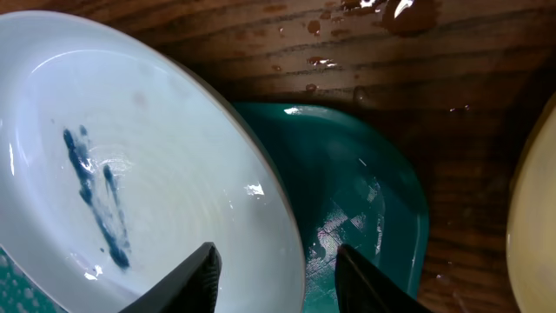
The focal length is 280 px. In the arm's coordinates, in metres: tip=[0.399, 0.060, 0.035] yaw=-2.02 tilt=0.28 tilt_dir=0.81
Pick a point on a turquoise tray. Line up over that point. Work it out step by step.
Turquoise tray: pixel (350, 181)
Where the gripper would land: (298, 202)
Offset right in the picture ≈ 0.023 m
Offset up in the picture ≈ 0.013 m
Picture right, in the arm's axes = (cos(yaw), sin(yaw)) = (cos(-2.02), sin(-2.02)) = (-0.434, -0.901)
Picture up, in the arm's axes = (-sin(yaw), cos(yaw)) = (0.901, -0.434)
Move = offset right * picture right + offset up * picture up = 0.023 * (-0.434, -0.901) + 0.013 * (0.901, -0.434) = (0.002, -0.026) m
Target = tip + move = (0.399, 0.060) + (0.002, -0.026) = (0.401, 0.034) m
Length of the move = sqrt(0.002^2 + (-0.026)^2) = 0.026 m
Lined up before moving (within 0.02 m)? 0.026 >= 0.02, so no
